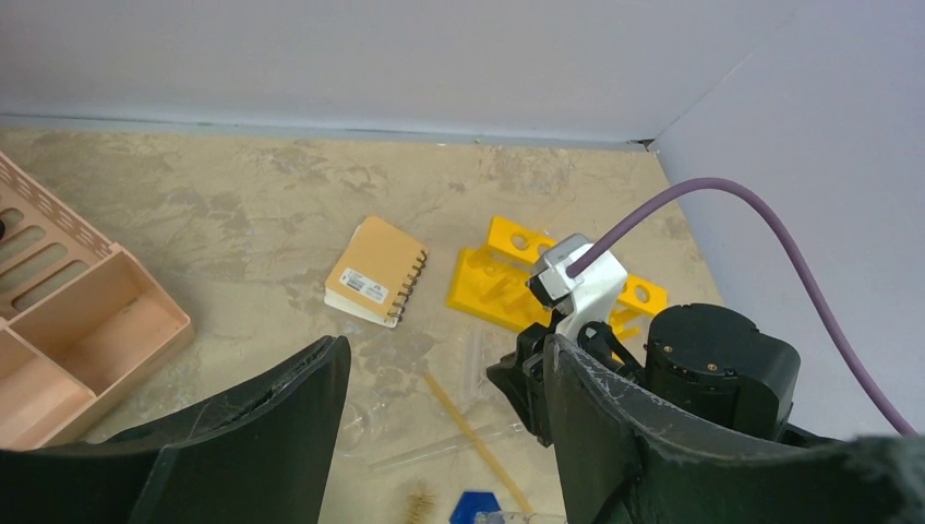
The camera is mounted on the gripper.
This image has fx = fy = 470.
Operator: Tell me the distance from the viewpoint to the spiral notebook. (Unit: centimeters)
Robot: The spiral notebook sits about 49.9cm away.
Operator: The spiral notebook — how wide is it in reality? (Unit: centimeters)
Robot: Best guess: 8.4cm.
